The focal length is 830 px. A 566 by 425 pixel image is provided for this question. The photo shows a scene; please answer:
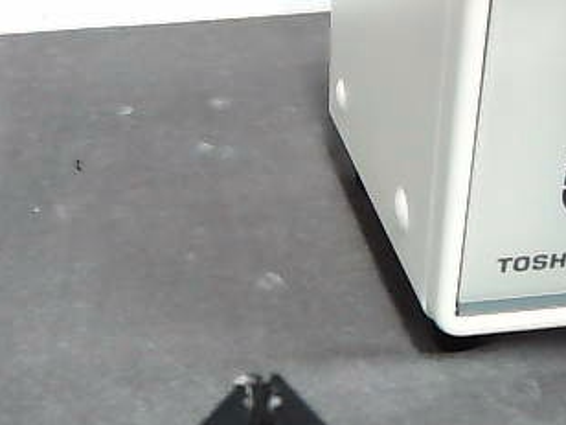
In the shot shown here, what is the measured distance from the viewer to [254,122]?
54.9 cm

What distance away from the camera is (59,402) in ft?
1.039

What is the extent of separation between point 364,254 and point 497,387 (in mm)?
105

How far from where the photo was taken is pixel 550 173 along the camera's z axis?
0.277m

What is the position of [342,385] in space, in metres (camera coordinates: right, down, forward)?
(0.023, 0.067, 0.322)

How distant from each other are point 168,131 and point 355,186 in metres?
0.142

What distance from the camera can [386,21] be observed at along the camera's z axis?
33.6cm

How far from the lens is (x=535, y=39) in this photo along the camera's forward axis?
251 millimetres

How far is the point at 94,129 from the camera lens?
546 mm

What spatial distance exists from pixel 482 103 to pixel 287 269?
0.158 meters

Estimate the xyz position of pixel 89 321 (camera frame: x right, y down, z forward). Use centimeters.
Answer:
(-8.5, 4.7, 36.1)

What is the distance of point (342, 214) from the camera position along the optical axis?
1.441 ft

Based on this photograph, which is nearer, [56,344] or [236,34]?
[56,344]

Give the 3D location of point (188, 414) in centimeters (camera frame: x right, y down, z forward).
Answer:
(-3.5, 7.6, 30.8)

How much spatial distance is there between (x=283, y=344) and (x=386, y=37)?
0.131 m

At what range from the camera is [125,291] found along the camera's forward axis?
0.381 meters

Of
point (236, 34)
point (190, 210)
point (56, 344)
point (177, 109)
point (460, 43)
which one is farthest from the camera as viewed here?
point (236, 34)

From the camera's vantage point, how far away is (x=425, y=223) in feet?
0.987

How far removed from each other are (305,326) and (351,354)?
26 millimetres

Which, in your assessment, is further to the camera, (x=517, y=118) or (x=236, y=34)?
(x=236, y=34)

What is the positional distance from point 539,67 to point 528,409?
0.128 meters

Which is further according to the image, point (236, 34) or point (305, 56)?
point (236, 34)

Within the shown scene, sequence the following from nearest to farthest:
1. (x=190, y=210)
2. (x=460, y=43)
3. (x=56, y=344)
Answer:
(x=460, y=43)
(x=56, y=344)
(x=190, y=210)
